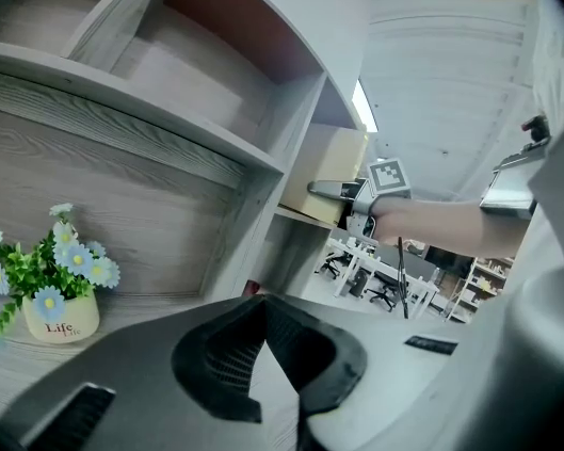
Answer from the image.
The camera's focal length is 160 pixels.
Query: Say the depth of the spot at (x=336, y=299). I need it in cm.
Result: 237 cm
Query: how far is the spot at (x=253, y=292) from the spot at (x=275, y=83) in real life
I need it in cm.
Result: 55 cm
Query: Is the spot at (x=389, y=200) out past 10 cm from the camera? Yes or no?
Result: Yes
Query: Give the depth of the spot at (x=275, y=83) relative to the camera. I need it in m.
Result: 0.29 m
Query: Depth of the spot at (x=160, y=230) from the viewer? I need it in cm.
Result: 26 cm
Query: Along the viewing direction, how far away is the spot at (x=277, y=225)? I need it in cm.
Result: 49 cm
